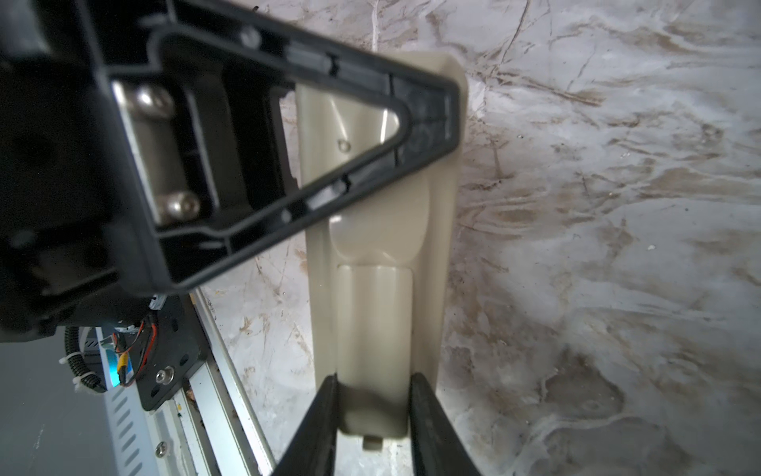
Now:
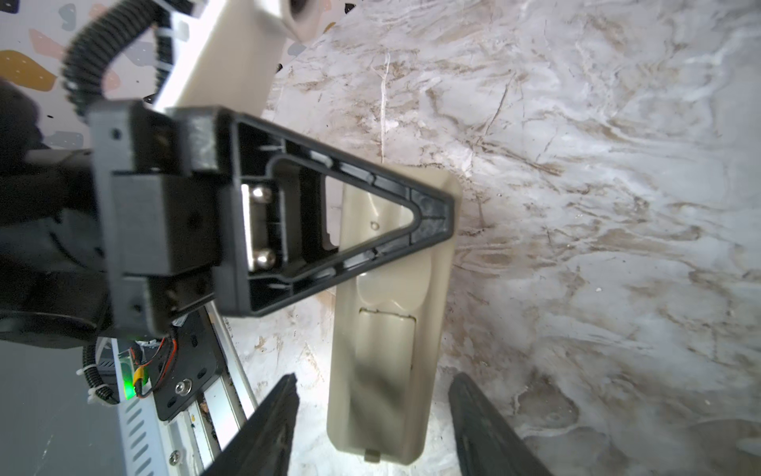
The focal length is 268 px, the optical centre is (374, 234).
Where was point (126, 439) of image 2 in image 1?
[114, 429]
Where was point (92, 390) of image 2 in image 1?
[77, 379]
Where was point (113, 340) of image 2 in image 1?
[96, 327]
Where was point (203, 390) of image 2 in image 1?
[188, 377]
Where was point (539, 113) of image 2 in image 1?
[571, 28]
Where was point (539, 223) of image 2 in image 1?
[571, 168]
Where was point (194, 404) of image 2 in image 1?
[179, 391]
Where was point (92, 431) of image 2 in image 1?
[81, 421]
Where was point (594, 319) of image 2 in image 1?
[645, 285]
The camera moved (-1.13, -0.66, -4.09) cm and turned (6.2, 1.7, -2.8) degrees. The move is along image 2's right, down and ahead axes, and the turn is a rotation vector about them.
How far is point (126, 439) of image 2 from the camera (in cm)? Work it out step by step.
Match in image 1: (114, 429)
Lens distortion: small, but non-square pixels can throw off triangulation
Estimated depth ~ 25.4 cm
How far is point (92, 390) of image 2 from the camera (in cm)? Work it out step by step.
Match in image 1: (77, 379)
Lens distortion: small, but non-square pixels can throw off triangulation
Estimated depth ~ 27.9 cm
